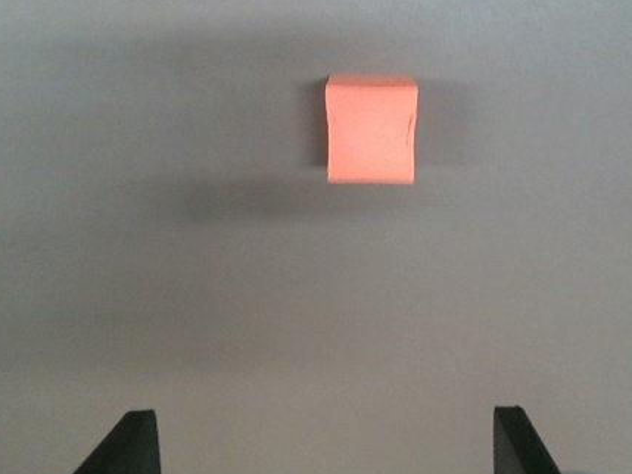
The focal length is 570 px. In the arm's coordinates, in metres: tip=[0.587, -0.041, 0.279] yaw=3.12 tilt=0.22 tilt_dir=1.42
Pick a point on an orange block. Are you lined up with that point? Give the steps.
Orange block: at (371, 108)
Where the gripper would land: (354, 182)
Gap right in the image ≈ 0.012 m
Gap up in the image ≈ 0.049 m
Image right, in the arm's axes = (cos(yaw), sin(yaw)) = (cos(3.12), sin(3.12)) = (-1.000, 0.022)
Image up, in the arm's axes = (-sin(yaw), cos(yaw)) = (-0.022, -1.000)
Move = gap right · image right + gap up · image up = 0.012 · (-1.000, 0.022) + 0.049 · (-0.022, -1.000) = (-0.013, -0.049) m
Goal = tip + move = (0.587, -0.041) + (-0.013, -0.049) = (0.574, -0.090) m
Length of the move = √((-0.013)² + (-0.049)²) = 0.051 m
Lined up (within 0.02 m)? 0.051 ≥ 0.02, so no
